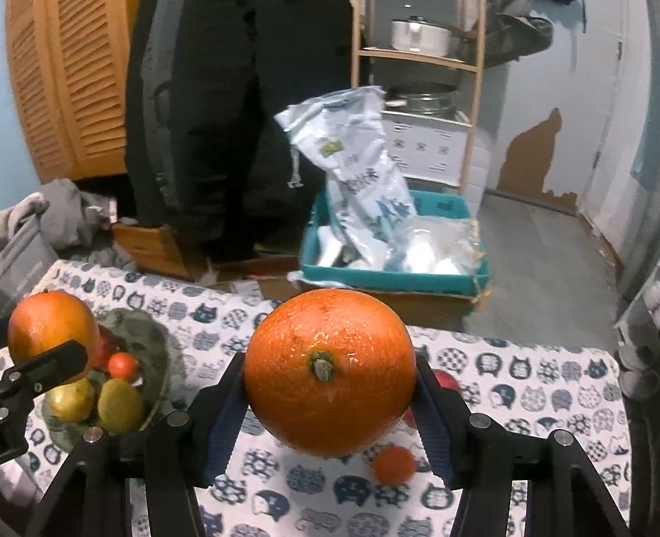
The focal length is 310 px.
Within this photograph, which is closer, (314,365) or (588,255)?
(314,365)

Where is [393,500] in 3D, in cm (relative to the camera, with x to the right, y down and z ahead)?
(6.9, 24.5, 25.2)

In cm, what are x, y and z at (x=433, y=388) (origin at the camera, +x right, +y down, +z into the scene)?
(3.3, 3.8, 8.9)

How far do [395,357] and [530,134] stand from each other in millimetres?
1654

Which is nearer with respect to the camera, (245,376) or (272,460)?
(245,376)

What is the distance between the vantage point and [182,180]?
0.55 meters

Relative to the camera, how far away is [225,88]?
469mm

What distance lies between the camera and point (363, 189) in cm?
55.3

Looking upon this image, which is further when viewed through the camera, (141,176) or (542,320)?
(542,320)

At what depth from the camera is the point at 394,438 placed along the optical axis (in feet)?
1.00

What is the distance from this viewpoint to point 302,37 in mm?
492

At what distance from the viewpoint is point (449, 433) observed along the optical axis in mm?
68

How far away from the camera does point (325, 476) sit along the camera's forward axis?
10.76 inches

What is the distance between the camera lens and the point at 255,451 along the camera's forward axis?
0.28 meters

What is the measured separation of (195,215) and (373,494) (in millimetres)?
594

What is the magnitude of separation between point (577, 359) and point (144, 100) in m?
0.92

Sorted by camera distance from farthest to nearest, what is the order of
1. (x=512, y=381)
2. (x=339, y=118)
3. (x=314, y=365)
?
(x=339, y=118) → (x=512, y=381) → (x=314, y=365)

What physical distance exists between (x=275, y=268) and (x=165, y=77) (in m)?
0.58

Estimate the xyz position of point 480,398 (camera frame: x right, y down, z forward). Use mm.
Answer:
(193, 163, 330)

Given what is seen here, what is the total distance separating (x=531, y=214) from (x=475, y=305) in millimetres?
1190

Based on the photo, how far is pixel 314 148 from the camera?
492 mm

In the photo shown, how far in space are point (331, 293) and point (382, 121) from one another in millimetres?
641

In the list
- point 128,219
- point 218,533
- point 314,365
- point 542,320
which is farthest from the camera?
point 128,219
